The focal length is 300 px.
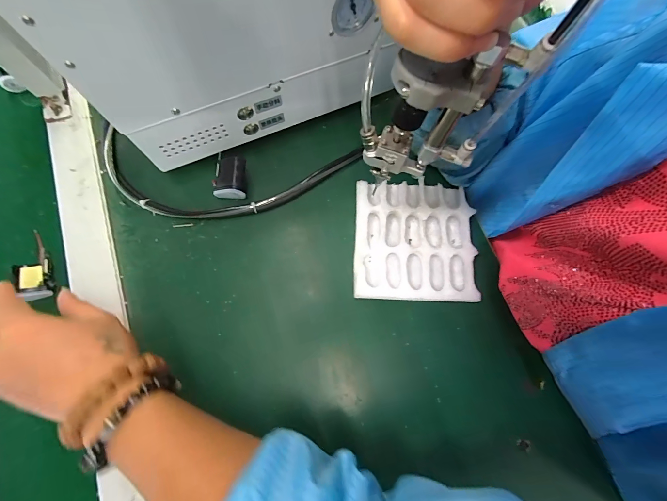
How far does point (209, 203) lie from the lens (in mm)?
352

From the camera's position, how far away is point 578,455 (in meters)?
0.27

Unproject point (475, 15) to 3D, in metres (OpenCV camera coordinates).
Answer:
(0.059, -0.097, 0.123)

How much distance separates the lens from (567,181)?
0.750 ft

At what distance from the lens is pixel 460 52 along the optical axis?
0.14m

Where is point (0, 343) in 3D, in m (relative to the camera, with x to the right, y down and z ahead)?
(-0.224, 0.062, 0.200)

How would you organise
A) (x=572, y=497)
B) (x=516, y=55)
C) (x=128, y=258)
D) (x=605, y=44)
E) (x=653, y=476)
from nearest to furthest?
1. (x=516, y=55)
2. (x=653, y=476)
3. (x=605, y=44)
4. (x=572, y=497)
5. (x=128, y=258)

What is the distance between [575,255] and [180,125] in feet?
1.25

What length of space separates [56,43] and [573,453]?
0.51 meters

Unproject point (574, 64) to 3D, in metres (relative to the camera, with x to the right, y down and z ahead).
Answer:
(0.186, -0.144, 0.231)

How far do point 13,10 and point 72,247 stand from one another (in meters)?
0.22

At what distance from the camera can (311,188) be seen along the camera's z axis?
1.178ft

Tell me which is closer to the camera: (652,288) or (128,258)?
(652,288)

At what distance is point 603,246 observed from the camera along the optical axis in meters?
0.22

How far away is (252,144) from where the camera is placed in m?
0.36

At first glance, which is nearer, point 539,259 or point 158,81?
point 158,81

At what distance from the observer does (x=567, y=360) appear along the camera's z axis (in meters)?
0.24

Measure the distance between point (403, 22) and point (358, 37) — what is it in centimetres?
18.0

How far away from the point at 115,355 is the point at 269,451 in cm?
13.8

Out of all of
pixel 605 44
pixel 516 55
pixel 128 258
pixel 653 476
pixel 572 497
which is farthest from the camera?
pixel 128 258

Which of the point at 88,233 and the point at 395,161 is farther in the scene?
the point at 88,233

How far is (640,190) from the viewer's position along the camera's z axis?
8.14 inches

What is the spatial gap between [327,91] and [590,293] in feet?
1.02
